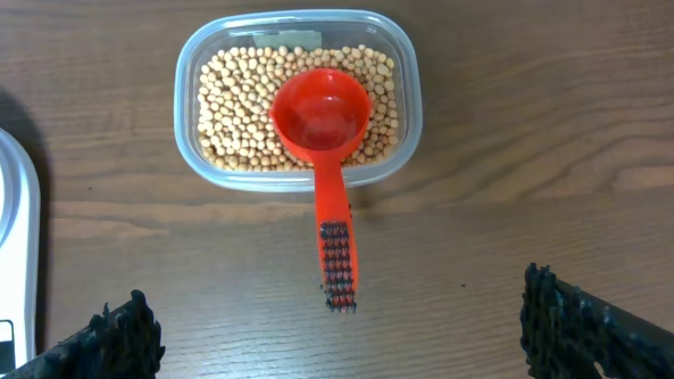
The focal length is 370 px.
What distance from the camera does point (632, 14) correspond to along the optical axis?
336mm

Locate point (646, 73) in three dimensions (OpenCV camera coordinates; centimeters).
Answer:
(27.1, -10.2, 32.7)

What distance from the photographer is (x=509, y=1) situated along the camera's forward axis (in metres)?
0.33

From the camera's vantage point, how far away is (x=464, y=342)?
11.34 inches

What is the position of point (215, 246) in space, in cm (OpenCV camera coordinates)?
(-9.8, 4.6, 29.4)

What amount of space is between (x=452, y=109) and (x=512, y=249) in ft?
0.41

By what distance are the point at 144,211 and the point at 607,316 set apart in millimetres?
306

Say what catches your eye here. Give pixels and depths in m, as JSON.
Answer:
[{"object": "red scoop", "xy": [324, 125], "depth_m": 0.267}]

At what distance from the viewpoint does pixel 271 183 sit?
0.767ft

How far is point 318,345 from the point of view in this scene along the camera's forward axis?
28.5 cm

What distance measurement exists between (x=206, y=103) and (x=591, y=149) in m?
0.31

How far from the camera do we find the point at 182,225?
0.969 ft

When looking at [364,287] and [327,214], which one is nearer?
[327,214]

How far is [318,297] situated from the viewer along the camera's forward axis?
291 mm

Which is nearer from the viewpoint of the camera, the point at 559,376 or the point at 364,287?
the point at 559,376

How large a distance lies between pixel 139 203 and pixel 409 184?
0.731ft

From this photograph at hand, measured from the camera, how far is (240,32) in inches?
9.86

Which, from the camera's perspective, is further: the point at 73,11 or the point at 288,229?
the point at 73,11
